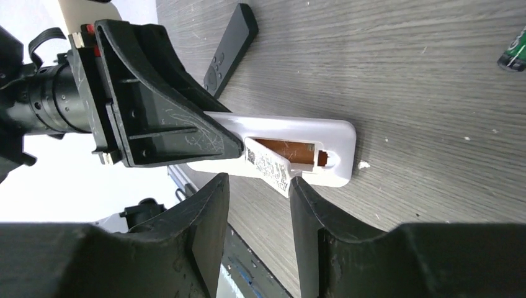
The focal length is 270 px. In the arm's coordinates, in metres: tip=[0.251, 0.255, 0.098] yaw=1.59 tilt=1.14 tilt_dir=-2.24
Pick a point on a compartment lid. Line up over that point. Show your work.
Compartment lid: at (268, 168)
Where the gripper would land: (345, 161)
Offset right in the image ≈ -0.015 m
Offset up in the image ≈ -0.001 m
Image right, in the arm's axes = (cos(yaw), sin(yaw)) = (cos(1.59), sin(1.59)) = (-0.019, 1.000)
Image up, in the arm's axes = (-sin(yaw), cos(yaw)) = (-1.000, -0.019)
Move = offset right * image right + offset up * image up = -0.015 * (-0.019, 1.000) + (-0.001) * (-1.000, -0.019) = (0.001, -0.015) m
Target = tip + move = (0.251, 0.255) + (0.001, -0.015) = (0.252, 0.240) m
Length of the move = sqrt(0.001^2 + (-0.015)^2) = 0.015 m
Lined up before moving (within 0.02 m)? 0.015 < 0.02, so yes
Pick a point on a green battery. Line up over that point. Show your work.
Green battery: at (513, 55)
Where the gripper would land: (345, 161)
Offset right in the image ≈ 0.075 m
Offset up in the image ≈ 0.065 m
Image right, in the arm's axes = (cos(yaw), sin(yaw)) = (cos(1.59), sin(1.59)) = (-0.019, 1.000)
Image up, in the arm's axes = (-sin(yaw), cos(yaw)) = (-1.000, -0.019)
Move = offset right * image right + offset up * image up = 0.075 * (-0.019, 1.000) + 0.065 * (-1.000, -0.019) = (-0.066, 0.074) m
Target = tip + move = (0.251, 0.255) + (-0.066, 0.074) = (0.185, 0.329) m
Length of the move = sqrt((-0.066)^2 + 0.074^2) = 0.099 m
Lined up before moving (within 0.02 m)? 0.099 >= 0.02, so no
